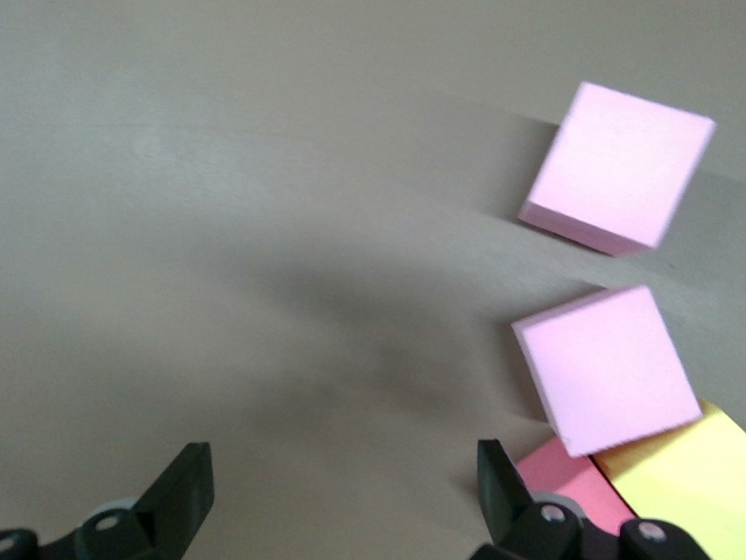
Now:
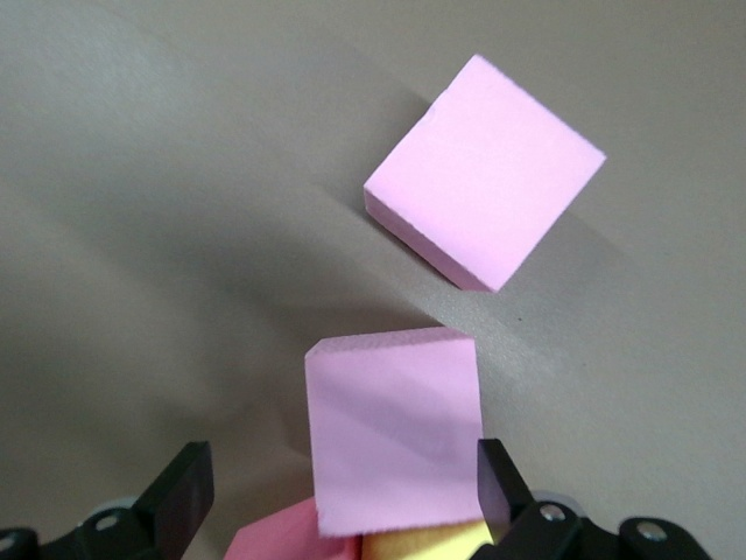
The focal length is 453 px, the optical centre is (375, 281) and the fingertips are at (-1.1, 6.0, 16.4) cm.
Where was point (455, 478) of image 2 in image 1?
[664, 394]
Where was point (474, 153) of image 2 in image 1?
[605, 151]
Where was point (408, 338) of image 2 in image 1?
[595, 298]
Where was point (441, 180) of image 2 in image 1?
[585, 178]
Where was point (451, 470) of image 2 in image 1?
[660, 388]
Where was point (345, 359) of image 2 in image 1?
[551, 325]
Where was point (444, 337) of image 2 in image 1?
[624, 290]
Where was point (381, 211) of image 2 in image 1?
[541, 214]
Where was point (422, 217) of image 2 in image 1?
[579, 209]
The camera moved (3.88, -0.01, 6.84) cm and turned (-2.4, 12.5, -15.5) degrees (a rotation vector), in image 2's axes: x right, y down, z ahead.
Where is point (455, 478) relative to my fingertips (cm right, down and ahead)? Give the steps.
Same point in image 1: (664, 394)
Lens distortion: small
Without the rotation = (664, 394) rotated by (2.4, -12.5, 15.5) degrees = (506, 417)
Parallax in y = 417 − 478 = -61 px
Pixels from centre = 417 − 281 = 136 px
Depth = (focal length × move down − pixels from centre × move ahead) ÷ parallax = (453 × (-0.01) − 136 × 6.84) ÷ (-61) = (-4.53 − 930.24) ÷ (-61) = -934.77 ÷ (-61) = 15.3 cm
Right of the camera = (x − centre x) × depth ÷ focal length = (455 − 375) × 15.3 ÷ 453 = 2.7 cm
Down from the camera = (y − centre y) × depth ÷ focal length = (478 − 281) × 15.3 ÷ 453 = 6.7 cm
Offset = (right, down, depth) − fingertips = (2.7, 6.7, 15.3) − (-1.1, 6.0, 16.4) = (3.8, 0.7, -1.1) cm
Is that point where the fingertips would close? maybe
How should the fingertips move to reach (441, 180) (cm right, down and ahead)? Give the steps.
Same point in image 1: (585, 178)
Lens distortion: small
Without the rotation = (585, 178) rotated by (2.4, -12.5, 15.5) degrees = (497, 210)
Parallax in x = 497 − 441 = 56 px
Pixels from centre = 497 − 375 = 122 px
Depth = (focal length × move right − pixels from centre × move ahead) ÷ parallax = (453 × 3.88 − 122 × 6.84) ÷ 56 = (1757.64 − 834.48) ÷ 56 = 923.16 ÷ 56 = 16.5 cm
Right of the camera = (x − centre x) × depth ÷ focal length = (441 − 375) × 16.5 ÷ 453 = 2.4 cm
Down from the camera = (y − centre y) × depth ÷ focal length = (180 − 281) × 16.5 ÷ 453 = -3.7 cm
Offset = (right, down, depth) − fingertips = (2.4, -3.7, 16.5) − (-1.1, 6.0, 16.4) = (3.5, -9.7, 0.1) cm
Is that point where the fingertips would close? no
